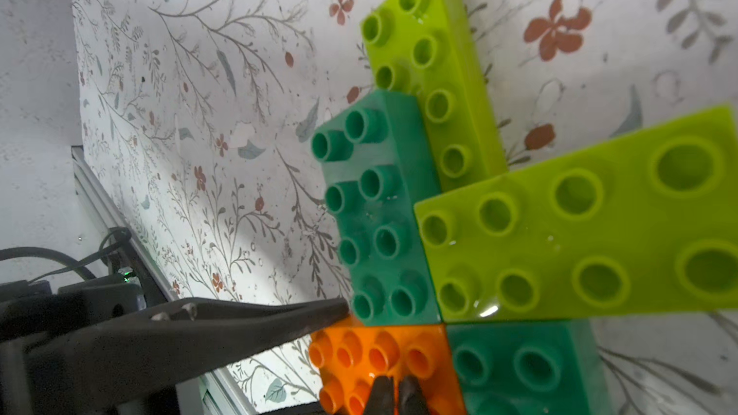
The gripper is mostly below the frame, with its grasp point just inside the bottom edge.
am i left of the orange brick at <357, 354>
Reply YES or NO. NO
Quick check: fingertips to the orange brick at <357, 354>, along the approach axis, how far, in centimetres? around 1.5 centimetres
